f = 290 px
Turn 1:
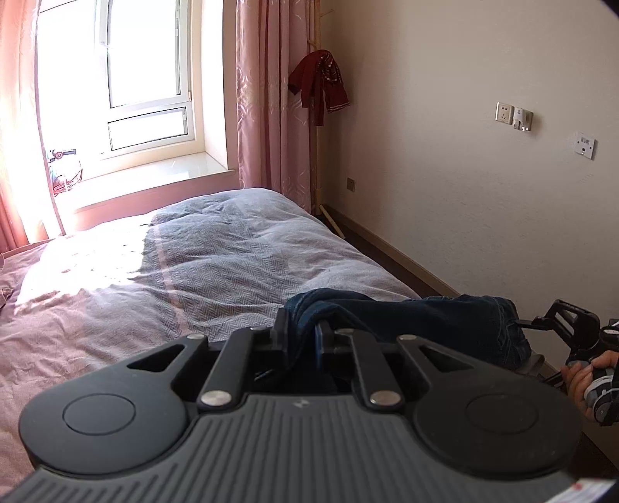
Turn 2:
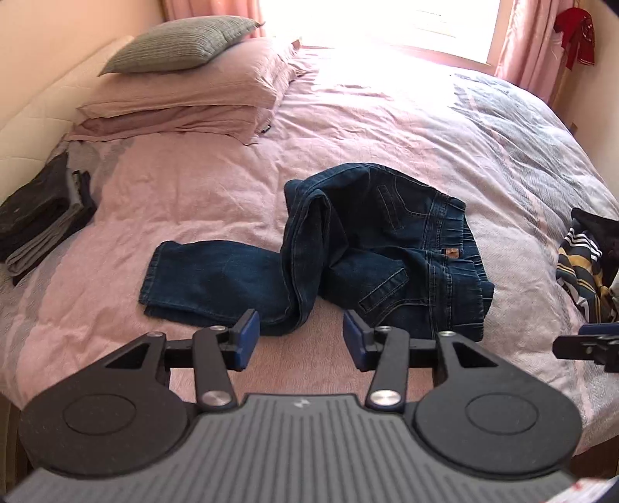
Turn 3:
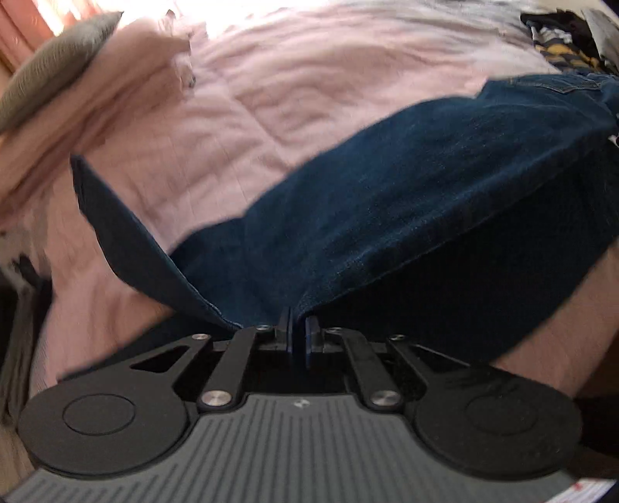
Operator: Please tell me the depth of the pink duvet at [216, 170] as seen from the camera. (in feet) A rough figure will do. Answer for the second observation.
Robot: 2 feet
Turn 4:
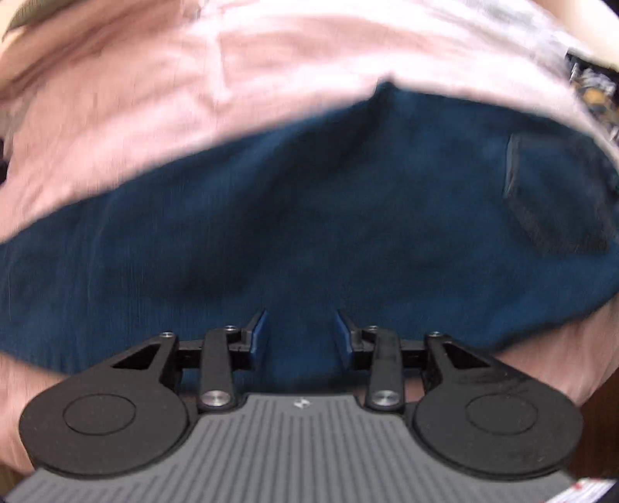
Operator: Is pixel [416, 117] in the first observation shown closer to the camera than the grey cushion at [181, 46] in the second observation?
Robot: No
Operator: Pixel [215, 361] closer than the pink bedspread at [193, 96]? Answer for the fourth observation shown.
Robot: Yes
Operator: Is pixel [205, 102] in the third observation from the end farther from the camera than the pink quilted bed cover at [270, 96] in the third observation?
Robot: Yes
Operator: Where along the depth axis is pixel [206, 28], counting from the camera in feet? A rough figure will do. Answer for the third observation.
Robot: 2 feet
